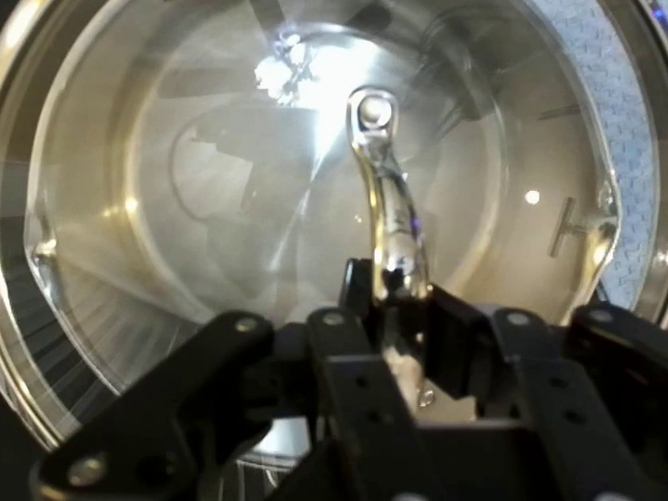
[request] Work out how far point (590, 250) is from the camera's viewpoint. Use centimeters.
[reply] The camera is 23.2 centimeters from point (590, 250).
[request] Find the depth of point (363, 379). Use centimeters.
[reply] It's about 10.1 centimeters away.
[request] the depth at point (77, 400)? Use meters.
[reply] Approximately 0.208 meters.
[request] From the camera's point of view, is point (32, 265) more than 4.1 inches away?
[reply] Yes
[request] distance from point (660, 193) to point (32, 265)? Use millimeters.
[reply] Somewhere around 226 millimeters.
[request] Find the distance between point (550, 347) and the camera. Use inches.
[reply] The depth is 4.8 inches.
